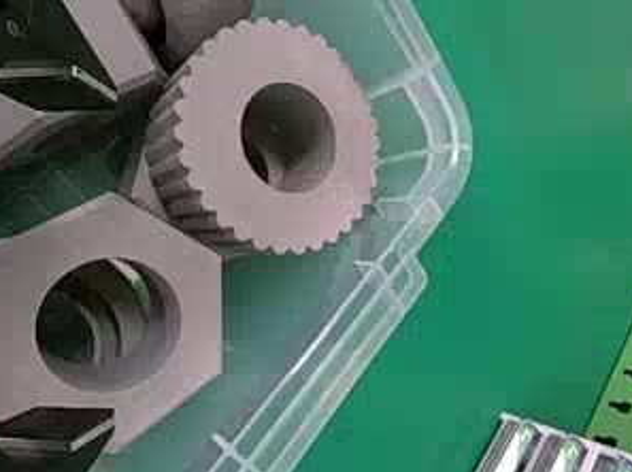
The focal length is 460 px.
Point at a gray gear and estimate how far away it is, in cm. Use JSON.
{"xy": [262, 143], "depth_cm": 25.3}
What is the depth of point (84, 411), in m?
0.150
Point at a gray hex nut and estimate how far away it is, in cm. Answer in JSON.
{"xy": [22, 379], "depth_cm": 15.3}
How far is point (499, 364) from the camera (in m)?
0.464
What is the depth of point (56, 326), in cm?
20.6
